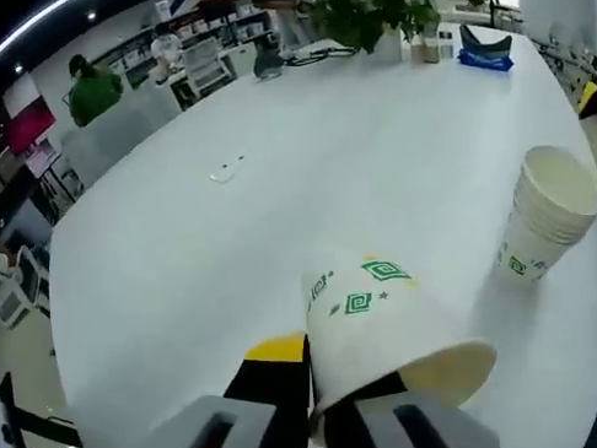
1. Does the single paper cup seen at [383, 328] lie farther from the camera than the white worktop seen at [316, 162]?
No.
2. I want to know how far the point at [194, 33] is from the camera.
Estimated at 365.2 centimeters.
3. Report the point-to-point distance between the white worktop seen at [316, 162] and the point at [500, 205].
They're about 26.2 centimeters apart.
